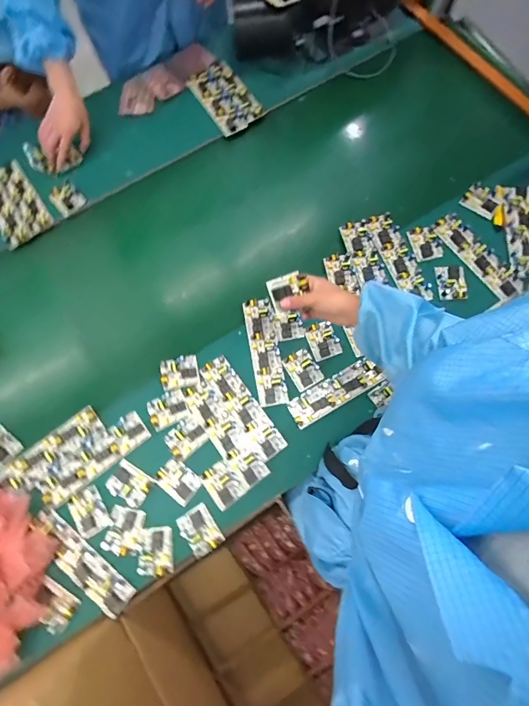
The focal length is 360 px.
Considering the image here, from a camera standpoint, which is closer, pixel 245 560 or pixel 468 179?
pixel 245 560

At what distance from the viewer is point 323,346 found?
0.806 meters

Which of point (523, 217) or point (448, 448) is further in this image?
point (523, 217)

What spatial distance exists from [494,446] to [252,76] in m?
1.415

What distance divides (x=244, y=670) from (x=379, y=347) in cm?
92.6

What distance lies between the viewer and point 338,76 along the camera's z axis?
3.626ft

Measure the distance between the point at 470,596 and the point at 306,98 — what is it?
1423 millimetres

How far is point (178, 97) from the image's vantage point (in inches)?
40.98

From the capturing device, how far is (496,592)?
0.699ft

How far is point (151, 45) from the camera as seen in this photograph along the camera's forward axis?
3.541 feet

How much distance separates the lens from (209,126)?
3.359 ft

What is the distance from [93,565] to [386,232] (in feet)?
3.140

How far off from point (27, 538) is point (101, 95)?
3.744 ft

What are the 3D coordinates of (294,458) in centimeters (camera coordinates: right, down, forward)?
(6.2, 22.1, 75.8)

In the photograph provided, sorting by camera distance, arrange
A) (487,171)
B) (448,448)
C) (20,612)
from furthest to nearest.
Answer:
1. (487,171)
2. (20,612)
3. (448,448)

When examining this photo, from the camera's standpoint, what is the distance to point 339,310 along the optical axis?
1.911 ft

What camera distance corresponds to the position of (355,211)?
5.678 ft

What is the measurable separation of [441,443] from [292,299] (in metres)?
0.324

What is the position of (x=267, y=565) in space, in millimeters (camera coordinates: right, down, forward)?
(9, 530, 903)

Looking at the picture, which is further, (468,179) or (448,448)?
(468,179)

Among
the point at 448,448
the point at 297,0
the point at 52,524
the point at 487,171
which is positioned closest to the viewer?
the point at 448,448

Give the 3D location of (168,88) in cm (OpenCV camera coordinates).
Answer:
(-27.7, -76.4, 104.7)

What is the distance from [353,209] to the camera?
1.727 meters
